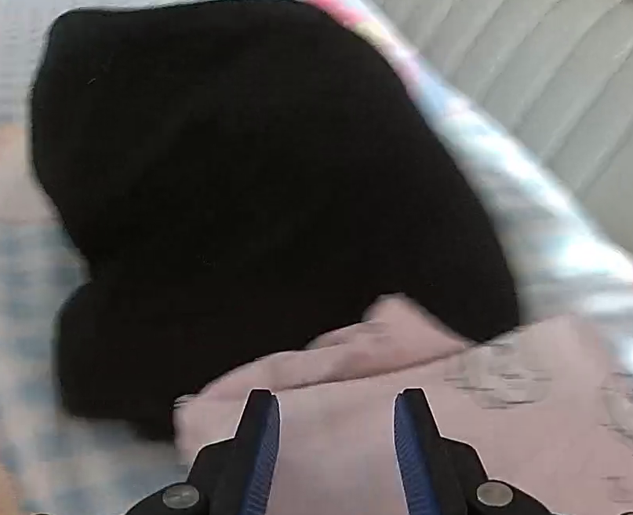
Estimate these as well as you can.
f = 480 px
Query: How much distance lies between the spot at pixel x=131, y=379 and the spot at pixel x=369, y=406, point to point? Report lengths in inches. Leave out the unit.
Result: 4.5
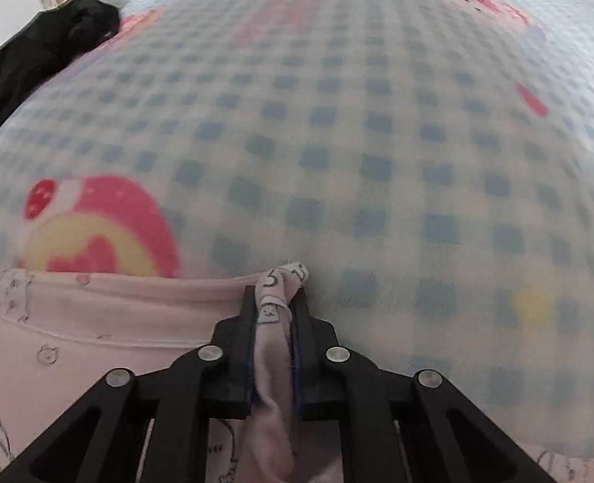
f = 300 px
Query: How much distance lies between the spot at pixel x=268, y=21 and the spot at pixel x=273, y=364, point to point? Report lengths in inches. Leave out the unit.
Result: 10.3
